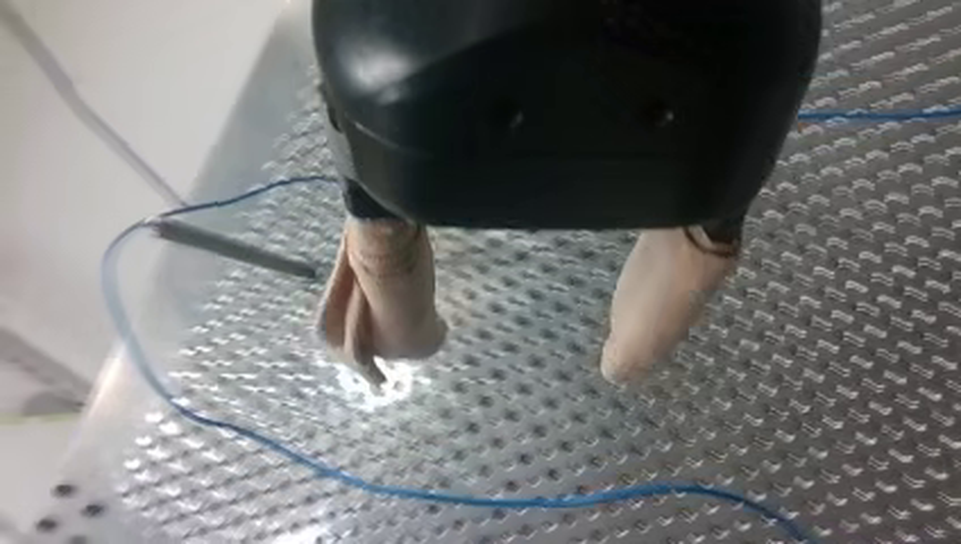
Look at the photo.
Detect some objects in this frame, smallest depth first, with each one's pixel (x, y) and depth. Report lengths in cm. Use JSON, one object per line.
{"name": "gray rod", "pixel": [171, 230], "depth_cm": 35.4}
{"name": "blue cable", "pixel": [857, 116], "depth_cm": 42.9}

